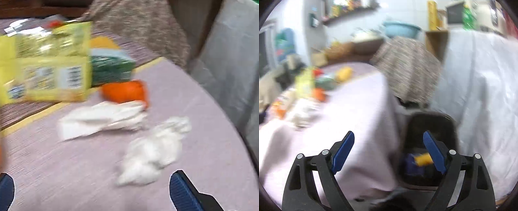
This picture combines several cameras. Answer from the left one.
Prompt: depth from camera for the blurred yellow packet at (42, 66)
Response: About 25.0 centimetres.

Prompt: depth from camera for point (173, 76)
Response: About 41.4 centimetres.

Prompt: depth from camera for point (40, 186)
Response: About 17.3 centimetres.

